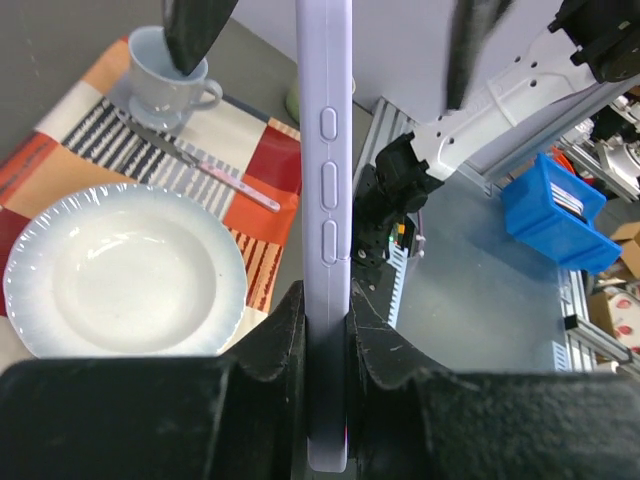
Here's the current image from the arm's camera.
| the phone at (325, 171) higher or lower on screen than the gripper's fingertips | higher |
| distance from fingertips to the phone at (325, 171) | 7 cm |
